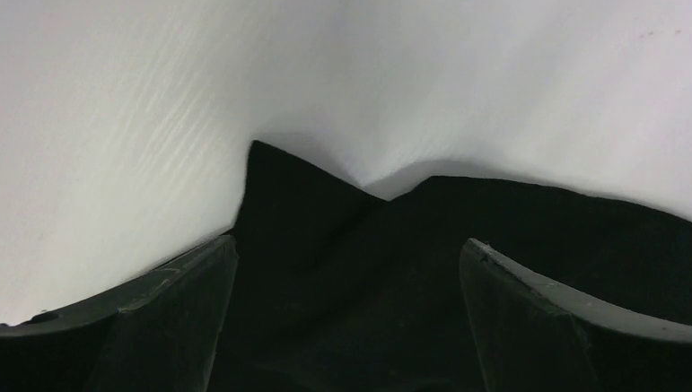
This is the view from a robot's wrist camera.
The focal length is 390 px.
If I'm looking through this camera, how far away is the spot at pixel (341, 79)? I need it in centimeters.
19.4

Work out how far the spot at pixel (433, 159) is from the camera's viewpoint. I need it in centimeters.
21.1

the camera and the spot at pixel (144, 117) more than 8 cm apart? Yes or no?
yes

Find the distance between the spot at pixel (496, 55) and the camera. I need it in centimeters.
19.5

